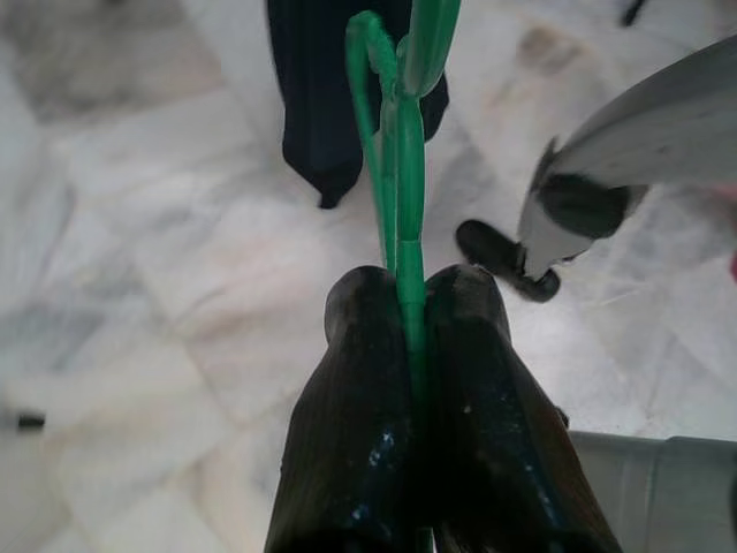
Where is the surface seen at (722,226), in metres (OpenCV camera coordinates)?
(0.663, -0.101, 0.845)

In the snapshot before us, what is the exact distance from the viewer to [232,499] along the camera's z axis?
726 millimetres

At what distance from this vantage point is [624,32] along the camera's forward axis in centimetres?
87.3

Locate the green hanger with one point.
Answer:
(397, 138)

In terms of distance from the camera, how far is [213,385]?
73.8 centimetres

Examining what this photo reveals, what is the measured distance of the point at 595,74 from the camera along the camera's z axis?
0.858 meters

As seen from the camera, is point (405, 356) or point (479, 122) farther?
point (479, 122)

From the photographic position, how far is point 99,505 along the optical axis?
70.4 centimetres

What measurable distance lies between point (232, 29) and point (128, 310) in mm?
536

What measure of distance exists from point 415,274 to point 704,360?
3.052 feet

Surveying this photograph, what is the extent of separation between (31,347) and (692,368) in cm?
109.6

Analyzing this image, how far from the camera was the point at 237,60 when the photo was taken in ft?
2.716

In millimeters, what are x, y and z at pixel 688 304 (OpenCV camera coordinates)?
(571, 43, 808)

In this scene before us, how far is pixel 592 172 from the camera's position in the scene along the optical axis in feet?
1.257

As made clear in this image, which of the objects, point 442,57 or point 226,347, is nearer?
point 442,57

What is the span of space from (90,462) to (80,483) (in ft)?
0.110

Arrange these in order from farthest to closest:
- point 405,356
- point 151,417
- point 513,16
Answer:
point 513,16
point 151,417
point 405,356

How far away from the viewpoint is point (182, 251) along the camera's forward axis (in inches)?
29.68
